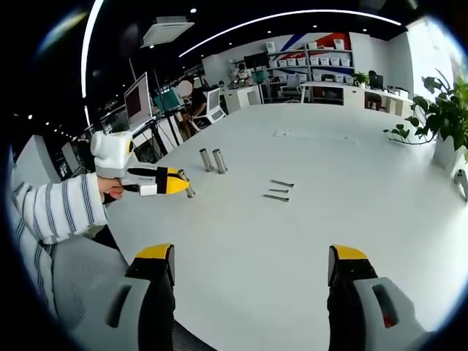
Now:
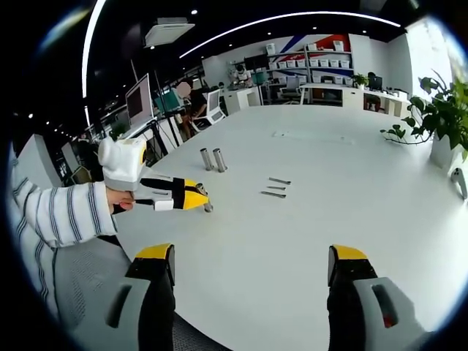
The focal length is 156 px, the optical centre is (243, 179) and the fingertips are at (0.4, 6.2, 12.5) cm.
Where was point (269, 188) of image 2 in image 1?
[272, 190]
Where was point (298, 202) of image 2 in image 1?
[300, 204]
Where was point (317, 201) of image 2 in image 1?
[321, 204]
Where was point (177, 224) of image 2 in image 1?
[175, 222]
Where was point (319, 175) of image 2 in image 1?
[322, 176]
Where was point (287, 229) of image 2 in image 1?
[290, 234]
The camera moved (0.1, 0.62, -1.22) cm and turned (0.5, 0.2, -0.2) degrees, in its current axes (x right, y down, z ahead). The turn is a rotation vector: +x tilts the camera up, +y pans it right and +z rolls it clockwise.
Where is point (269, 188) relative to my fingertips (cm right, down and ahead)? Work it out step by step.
In image 1: (272, 190)
Lens distortion: small
With the camera's turn undone = (272, 190) rotated by (-0.5, -0.2, 0.2) degrees = (271, 191)
Shift in y = 191 - 188 = 3 px, too small to triangulate
Estimated depth ≈ 32.8 cm
Right of the camera ≈ 5.6 cm
Down from the camera ≈ 1.8 cm
Offset = (right, down, depth) - fingertips = (5.6, 1.8, 32.8) - (0.4, 6.2, 12.5) = (5.2, -4.4, 20.3) cm
Between the fingers? no
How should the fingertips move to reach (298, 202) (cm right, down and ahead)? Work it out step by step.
In image 1: (300, 204)
Lens distortion: small
With the camera's turn undone = (300, 204) rotated by (-0.5, -0.2, 0.2) degrees = (299, 206)
Shift in y = 206 - 202 = 4 px, too small to triangulate
Estimated depth ≈ 27.5 cm
Right of the camera ≈ 10.3 cm
Down from the camera ≈ 4.4 cm
Offset = (right, down, depth) - fingertips = (10.3, 4.4, 27.5) - (0.4, 6.2, 12.5) = (9.9, -1.8, 15.0) cm
Between the fingers? no
